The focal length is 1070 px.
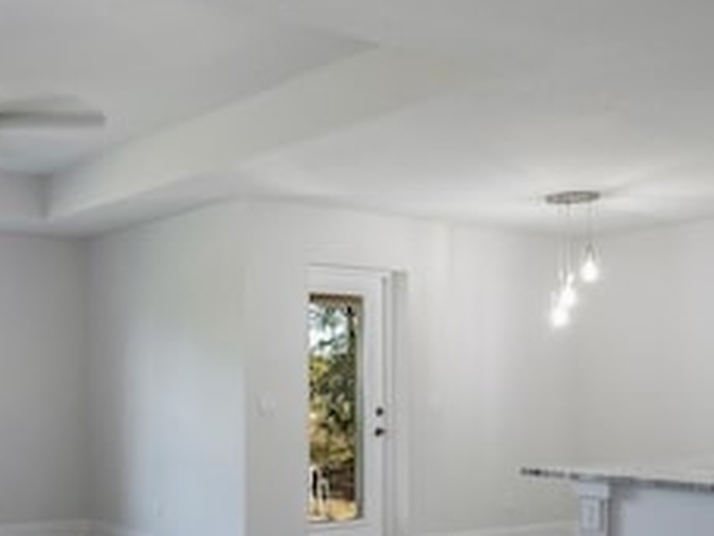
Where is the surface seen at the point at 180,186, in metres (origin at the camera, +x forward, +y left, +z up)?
(6.20, 1.03, 0.47)

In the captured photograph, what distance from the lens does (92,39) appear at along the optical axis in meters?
4.41

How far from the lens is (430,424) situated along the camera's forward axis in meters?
7.82

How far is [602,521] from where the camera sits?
450cm

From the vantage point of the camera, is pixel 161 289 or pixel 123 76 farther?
pixel 161 289

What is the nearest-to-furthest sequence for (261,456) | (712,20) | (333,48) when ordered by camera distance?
(712,20), (333,48), (261,456)

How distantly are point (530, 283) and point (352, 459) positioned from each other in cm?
205

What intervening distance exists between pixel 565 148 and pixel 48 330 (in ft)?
13.9

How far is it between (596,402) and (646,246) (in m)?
1.25

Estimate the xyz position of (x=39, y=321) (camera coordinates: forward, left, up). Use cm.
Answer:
(798, 244, -40)

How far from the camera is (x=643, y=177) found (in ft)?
21.0

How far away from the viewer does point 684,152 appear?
5.77m

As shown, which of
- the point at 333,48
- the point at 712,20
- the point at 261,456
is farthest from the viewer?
the point at 261,456

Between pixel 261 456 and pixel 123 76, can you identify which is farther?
pixel 261 456

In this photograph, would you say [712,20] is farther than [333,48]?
No

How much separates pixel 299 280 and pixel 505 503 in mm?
2555

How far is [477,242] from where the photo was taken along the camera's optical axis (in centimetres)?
826

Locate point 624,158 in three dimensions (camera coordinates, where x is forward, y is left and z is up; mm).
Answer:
(5867, -1290, 530)

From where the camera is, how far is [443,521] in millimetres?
7806

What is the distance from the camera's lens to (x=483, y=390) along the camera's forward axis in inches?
323

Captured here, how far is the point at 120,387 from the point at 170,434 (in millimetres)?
776

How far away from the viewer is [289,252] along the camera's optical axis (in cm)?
696

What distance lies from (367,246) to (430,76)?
120 inches
